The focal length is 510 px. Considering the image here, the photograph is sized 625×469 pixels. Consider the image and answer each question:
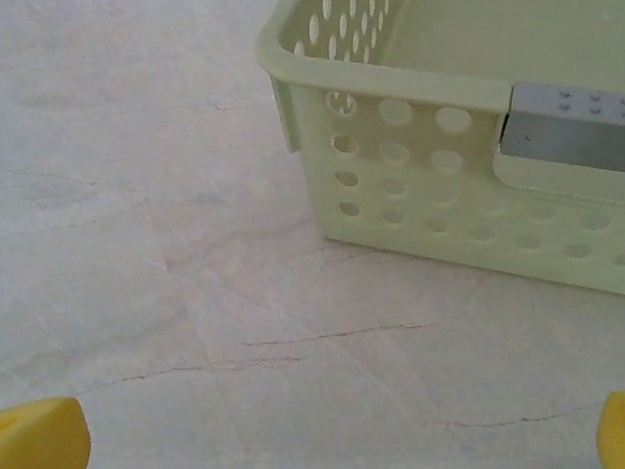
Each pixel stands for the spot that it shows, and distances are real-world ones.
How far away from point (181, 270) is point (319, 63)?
0.337 ft

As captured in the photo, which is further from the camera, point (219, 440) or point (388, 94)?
point (219, 440)

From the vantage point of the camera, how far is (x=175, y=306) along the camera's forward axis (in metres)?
0.184

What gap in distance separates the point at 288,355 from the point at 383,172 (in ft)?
0.220

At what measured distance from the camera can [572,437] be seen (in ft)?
0.471

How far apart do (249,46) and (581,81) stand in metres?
0.172

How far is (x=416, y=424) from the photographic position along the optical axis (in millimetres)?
151

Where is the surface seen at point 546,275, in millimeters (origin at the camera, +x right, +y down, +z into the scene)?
(80, 14, 171)

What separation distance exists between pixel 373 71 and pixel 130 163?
0.149m

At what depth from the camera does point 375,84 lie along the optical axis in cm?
11.7

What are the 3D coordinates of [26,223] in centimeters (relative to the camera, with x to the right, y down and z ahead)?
(-11.9, -0.5, 21.6)

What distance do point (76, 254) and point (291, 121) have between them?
0.112 m

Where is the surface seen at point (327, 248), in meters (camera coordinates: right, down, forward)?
(0.006, 0.005, 0.193)

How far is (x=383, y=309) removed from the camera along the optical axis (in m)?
0.175

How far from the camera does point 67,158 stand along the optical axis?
9.42 inches

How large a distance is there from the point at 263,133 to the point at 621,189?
15.2 centimetres

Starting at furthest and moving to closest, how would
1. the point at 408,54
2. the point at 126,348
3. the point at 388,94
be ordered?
the point at 408,54
the point at 126,348
the point at 388,94

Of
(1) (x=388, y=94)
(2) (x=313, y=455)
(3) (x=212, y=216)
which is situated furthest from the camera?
(3) (x=212, y=216)

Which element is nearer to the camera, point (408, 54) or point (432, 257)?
point (432, 257)

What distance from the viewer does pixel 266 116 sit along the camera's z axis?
0.244 meters

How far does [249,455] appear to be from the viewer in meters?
0.150

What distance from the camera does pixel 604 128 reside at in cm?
10.5

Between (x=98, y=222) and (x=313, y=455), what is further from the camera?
(x=98, y=222)
